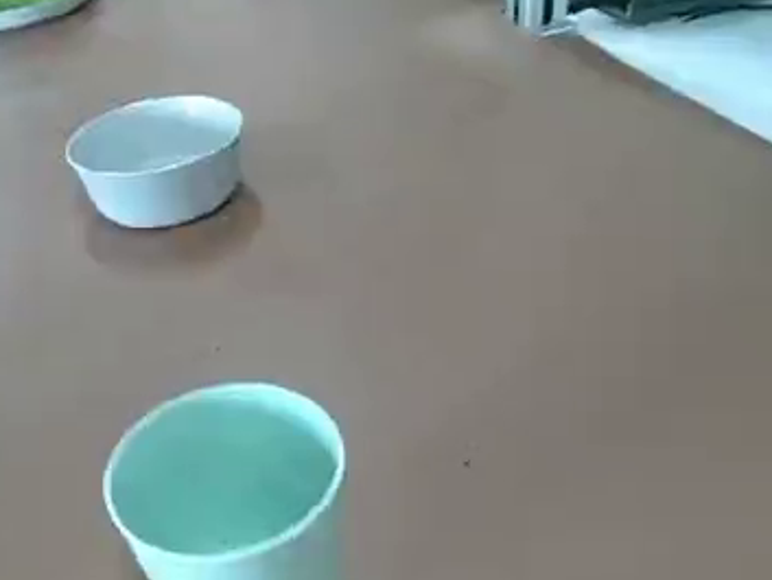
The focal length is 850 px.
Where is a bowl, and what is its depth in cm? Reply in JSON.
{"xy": [149, 180], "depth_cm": 51.8}
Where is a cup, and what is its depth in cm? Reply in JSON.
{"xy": [221, 482], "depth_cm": 31.5}
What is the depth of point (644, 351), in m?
0.41
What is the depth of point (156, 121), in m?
0.60
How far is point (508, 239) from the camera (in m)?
0.50
